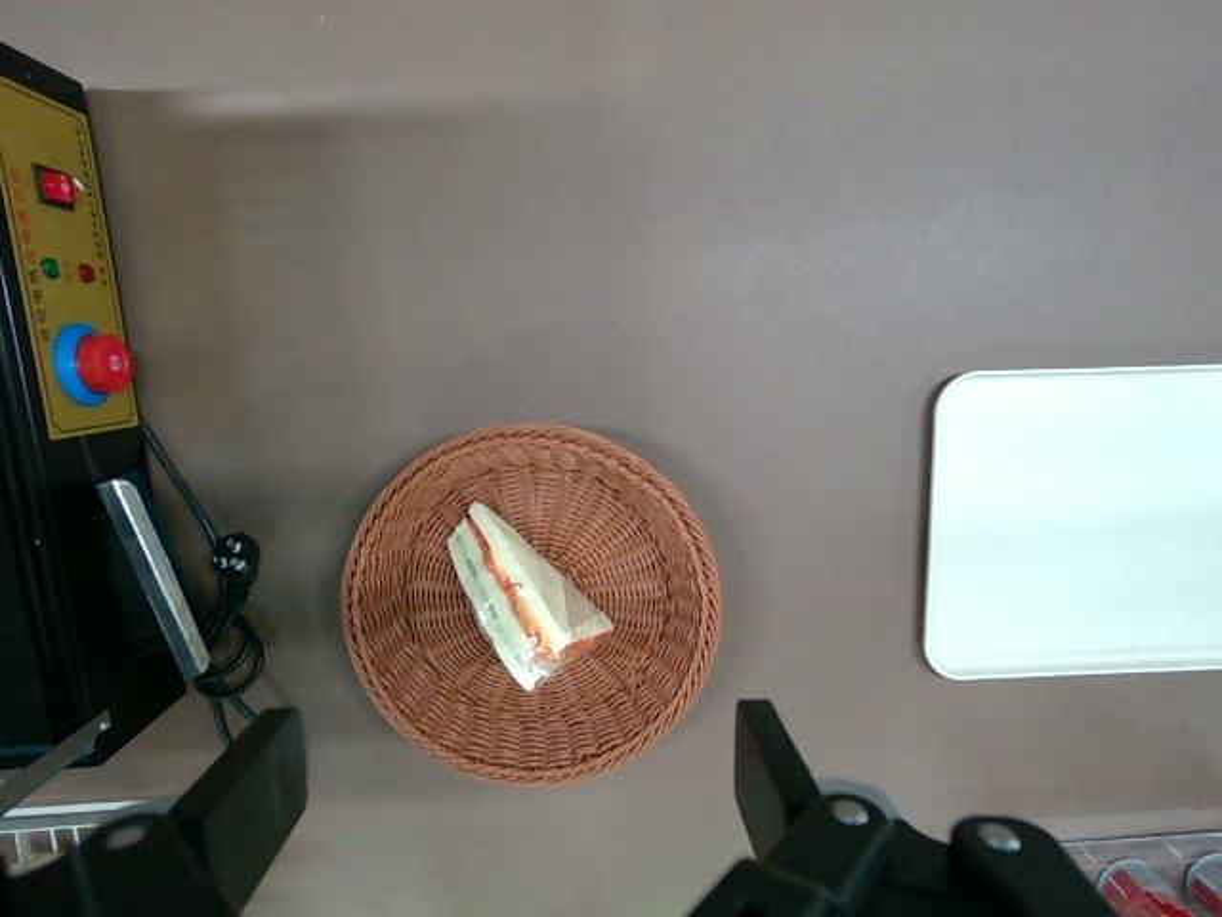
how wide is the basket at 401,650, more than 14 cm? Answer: yes
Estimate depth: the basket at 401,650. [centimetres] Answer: ~60.5 cm
